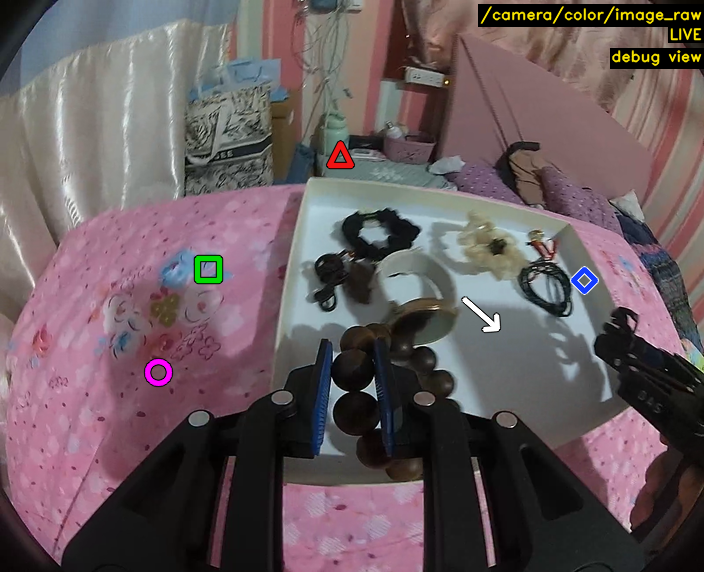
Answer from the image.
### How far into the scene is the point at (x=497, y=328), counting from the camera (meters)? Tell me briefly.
About 0.199 meters.

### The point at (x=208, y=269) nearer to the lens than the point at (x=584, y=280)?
yes

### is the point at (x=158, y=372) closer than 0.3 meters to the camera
yes

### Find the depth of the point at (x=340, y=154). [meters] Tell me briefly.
About 0.944 meters.

